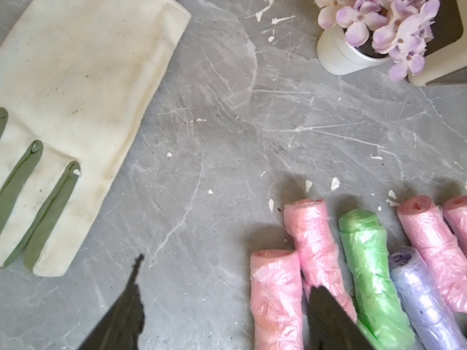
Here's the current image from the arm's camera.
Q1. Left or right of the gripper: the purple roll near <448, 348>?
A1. That's right.

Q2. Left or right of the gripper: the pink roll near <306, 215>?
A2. That's right.

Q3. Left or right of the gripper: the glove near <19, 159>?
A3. That's left.

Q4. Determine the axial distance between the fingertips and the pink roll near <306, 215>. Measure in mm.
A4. I'd say 136 millimetres.

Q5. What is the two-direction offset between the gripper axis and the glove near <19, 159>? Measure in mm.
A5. It's 163 millimetres left and 37 millimetres down in the gripper's frame.

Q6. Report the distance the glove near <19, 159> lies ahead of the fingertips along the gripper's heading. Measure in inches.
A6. About 5.6 inches along the axis.

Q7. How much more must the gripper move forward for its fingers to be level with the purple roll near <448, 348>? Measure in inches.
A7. I'd say 3.7 inches.

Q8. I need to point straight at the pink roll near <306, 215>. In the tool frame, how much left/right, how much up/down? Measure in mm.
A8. Go 72 millimetres right and 84 millimetres down.

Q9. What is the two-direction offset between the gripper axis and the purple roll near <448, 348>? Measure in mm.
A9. Shift 201 millimetres right and 190 millimetres down.

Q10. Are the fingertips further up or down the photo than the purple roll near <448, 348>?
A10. In the photo, the fingertips appear further up.

